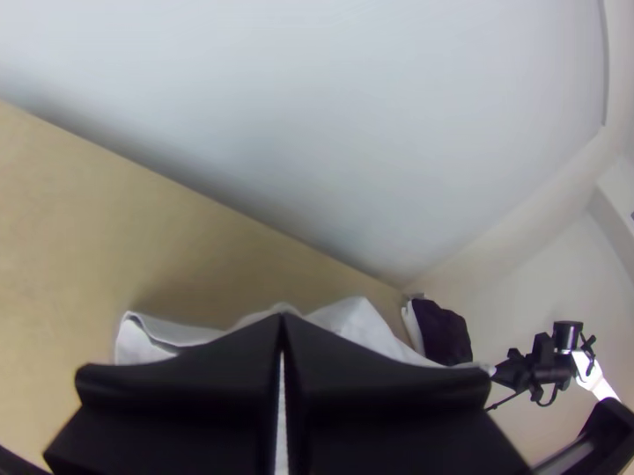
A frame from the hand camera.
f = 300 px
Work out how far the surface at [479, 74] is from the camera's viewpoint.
21.8 in.
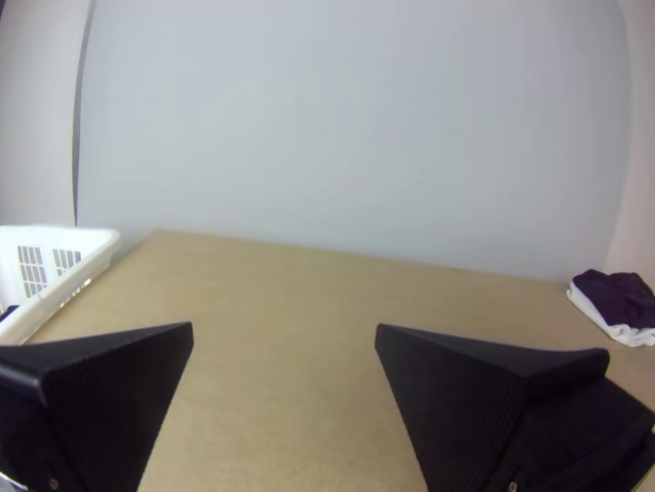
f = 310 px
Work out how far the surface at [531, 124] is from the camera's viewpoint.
27.4 in.
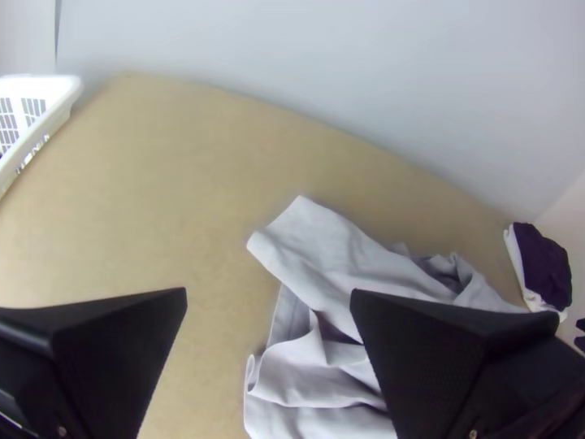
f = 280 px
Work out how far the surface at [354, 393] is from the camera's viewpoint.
8.5 in.
